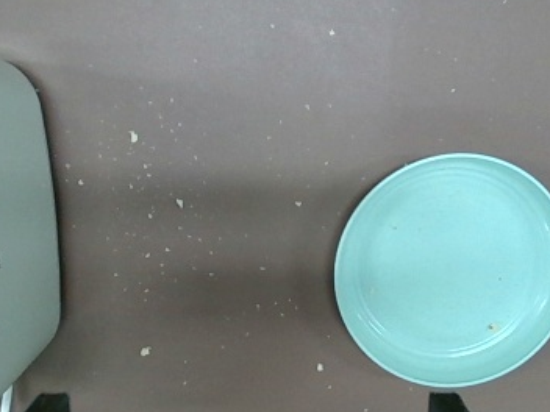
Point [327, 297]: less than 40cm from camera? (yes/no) no
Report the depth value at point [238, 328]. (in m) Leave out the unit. 0.527
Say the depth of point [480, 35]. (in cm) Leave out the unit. 47.9
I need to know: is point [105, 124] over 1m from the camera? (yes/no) no
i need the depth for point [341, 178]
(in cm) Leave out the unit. 50.2
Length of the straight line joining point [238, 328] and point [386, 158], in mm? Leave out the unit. 192
